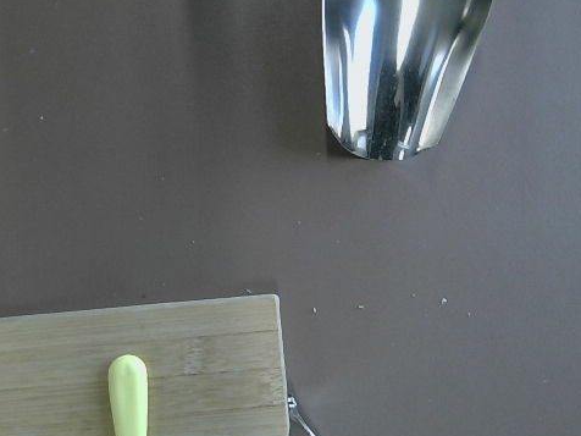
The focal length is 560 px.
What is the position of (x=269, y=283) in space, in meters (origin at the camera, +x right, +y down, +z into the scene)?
(-0.013, 0.041, 0.353)

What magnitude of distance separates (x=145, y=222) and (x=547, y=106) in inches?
10.30

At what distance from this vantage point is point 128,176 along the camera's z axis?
1.166 ft

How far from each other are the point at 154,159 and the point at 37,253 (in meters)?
0.094

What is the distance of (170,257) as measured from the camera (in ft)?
1.160

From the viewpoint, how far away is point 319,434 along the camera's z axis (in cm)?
34.9

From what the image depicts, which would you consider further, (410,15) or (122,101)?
(122,101)

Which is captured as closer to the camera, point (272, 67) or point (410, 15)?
point (410, 15)

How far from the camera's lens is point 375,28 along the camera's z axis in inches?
13.11

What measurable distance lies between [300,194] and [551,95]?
168 millimetres

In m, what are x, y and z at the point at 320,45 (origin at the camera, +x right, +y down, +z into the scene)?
(0.019, -0.108, 0.356)

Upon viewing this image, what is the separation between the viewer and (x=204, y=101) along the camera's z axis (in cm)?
35.6

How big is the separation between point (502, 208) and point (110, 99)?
255 mm

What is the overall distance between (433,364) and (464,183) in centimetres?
11.4

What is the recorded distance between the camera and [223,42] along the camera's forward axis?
357 millimetres

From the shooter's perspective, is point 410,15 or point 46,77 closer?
point 410,15

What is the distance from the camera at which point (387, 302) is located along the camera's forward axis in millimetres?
352

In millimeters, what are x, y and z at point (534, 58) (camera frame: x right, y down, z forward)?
(152, -100, 354)

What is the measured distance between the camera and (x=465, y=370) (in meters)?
0.350

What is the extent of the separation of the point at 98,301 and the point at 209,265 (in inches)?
2.87

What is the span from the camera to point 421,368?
35.0 centimetres
